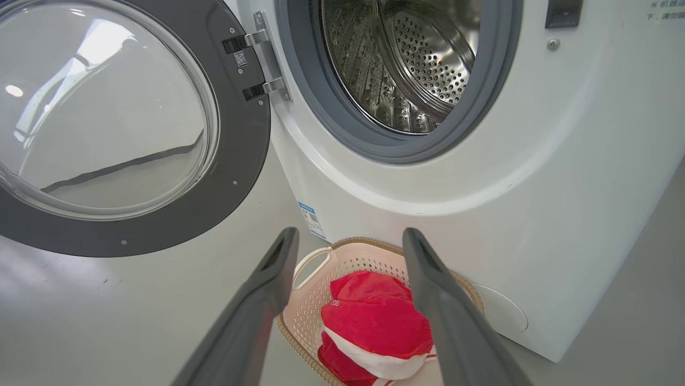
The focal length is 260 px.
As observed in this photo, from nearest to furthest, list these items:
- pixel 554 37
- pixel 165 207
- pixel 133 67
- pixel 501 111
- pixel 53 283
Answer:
pixel 554 37 < pixel 501 111 < pixel 133 67 < pixel 165 207 < pixel 53 283

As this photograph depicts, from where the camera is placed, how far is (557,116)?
0.214 metres

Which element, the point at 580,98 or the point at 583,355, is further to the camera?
the point at 583,355

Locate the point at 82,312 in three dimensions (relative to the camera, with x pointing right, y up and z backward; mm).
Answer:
(-757, -358, -735)

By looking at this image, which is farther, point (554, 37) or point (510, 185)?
point (510, 185)

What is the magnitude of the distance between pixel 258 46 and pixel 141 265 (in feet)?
2.717

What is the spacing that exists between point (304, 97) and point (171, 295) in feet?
2.119

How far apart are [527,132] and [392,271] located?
1.051 ft

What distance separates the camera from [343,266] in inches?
19.93

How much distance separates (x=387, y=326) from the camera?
35.1 centimetres

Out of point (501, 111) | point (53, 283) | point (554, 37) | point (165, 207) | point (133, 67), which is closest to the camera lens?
point (554, 37)

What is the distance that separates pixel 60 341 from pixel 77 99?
760 mm

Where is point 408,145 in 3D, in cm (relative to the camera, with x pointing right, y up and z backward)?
(9.1, 6.1, -35.1)

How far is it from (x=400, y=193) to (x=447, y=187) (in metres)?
0.084

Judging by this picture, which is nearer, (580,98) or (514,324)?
(580,98)

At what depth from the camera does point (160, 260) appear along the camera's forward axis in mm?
840

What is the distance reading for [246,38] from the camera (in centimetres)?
39.7

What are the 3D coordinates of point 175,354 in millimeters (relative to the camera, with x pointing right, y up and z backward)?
(-349, -348, -545)

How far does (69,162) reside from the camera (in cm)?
32.0

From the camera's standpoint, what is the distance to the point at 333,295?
18.93 inches

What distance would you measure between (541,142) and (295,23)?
13.68 inches

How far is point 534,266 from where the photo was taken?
0.291m

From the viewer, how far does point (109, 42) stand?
30.6 centimetres
